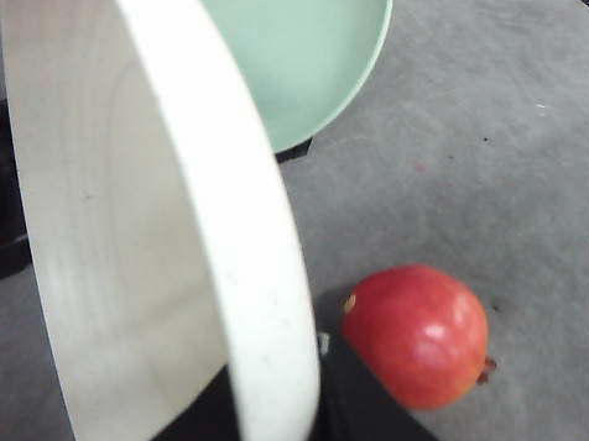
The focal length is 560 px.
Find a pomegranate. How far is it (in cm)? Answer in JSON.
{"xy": [416, 324], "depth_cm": 28.8}
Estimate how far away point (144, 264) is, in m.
0.210
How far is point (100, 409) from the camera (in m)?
0.225
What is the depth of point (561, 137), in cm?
55.7
